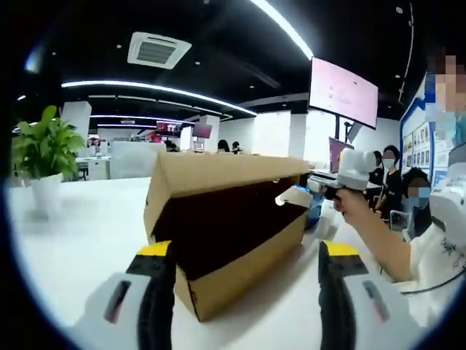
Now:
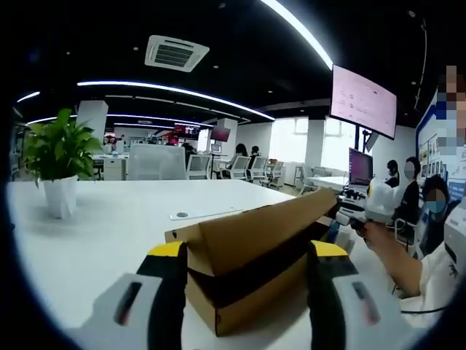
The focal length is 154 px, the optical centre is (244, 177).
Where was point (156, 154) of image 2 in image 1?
[139, 153]
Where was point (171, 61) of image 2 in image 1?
[153, 58]
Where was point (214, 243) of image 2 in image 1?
moved
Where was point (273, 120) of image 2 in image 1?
[255, 115]
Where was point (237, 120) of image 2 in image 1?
[219, 117]
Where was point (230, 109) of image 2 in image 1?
[212, 105]
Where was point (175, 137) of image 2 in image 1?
[158, 135]
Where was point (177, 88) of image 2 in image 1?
[159, 86]
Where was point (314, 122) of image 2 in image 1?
[297, 116]
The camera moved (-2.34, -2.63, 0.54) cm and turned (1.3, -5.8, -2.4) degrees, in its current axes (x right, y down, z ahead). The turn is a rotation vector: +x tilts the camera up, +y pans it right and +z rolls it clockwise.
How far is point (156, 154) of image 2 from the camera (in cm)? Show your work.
Match in image 1: (139, 153)
Lens distortion: too large to triangulate
Depth by eye ≈ 97.8 cm
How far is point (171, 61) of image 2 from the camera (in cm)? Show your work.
Match in image 1: (153, 58)
Lens distortion: too large to triangulate
Depth by eye ≈ 181.0 cm
